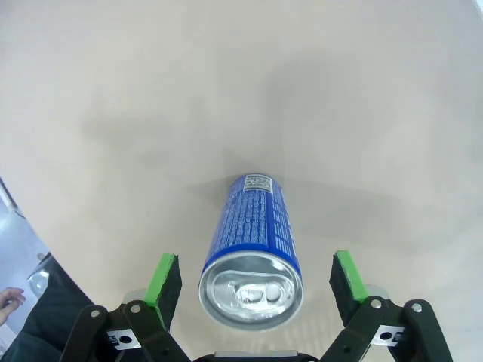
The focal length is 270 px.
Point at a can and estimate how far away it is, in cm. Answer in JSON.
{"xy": [256, 250], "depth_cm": 12.3}
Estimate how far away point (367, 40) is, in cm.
19.9
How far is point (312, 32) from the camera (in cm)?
20.2
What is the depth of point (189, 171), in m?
0.246
